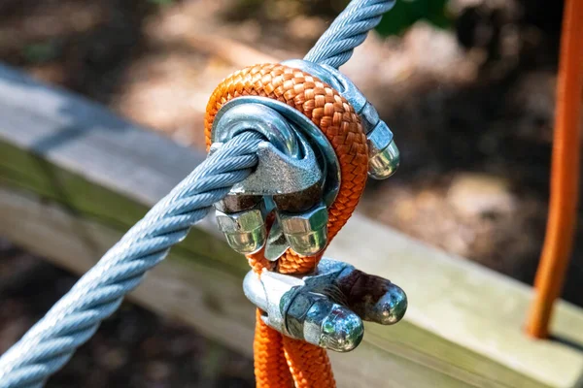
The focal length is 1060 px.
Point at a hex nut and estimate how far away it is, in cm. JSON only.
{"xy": [382, 152], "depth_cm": 31.5}
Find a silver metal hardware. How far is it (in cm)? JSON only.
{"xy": [325, 303], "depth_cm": 30.7}
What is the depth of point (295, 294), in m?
0.31
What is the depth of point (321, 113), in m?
0.29
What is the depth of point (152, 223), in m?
0.28
